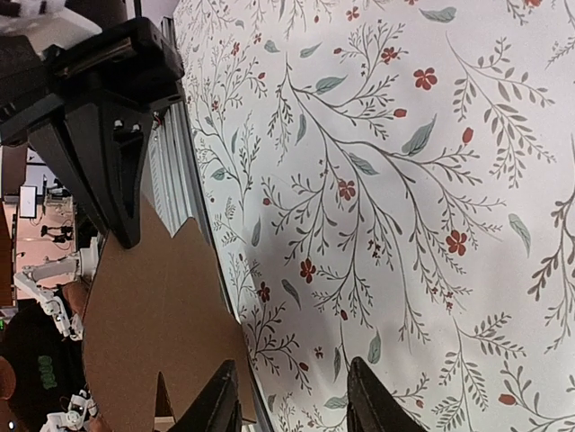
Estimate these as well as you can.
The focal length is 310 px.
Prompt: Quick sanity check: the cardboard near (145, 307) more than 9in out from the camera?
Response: Nope

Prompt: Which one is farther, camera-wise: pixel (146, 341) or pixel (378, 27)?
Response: pixel (378, 27)

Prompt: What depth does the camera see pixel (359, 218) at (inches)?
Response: 8.3

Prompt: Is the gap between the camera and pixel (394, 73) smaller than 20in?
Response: Yep

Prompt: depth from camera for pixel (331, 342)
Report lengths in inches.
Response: 8.9

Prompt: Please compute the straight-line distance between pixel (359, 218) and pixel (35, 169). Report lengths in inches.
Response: 142.7

